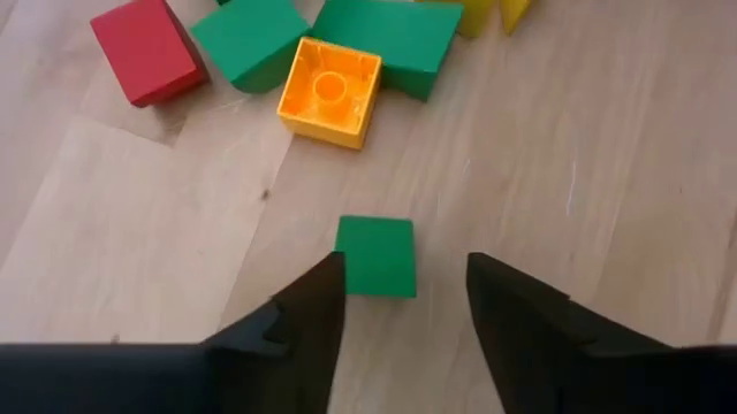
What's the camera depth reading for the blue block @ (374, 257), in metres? I can't answer that: there isn't a blue block in the photo.
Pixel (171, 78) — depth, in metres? approx. 0.141 metres
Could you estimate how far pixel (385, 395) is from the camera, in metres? approx. 0.147 metres
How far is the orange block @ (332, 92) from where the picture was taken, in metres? approx. 0.146 metres
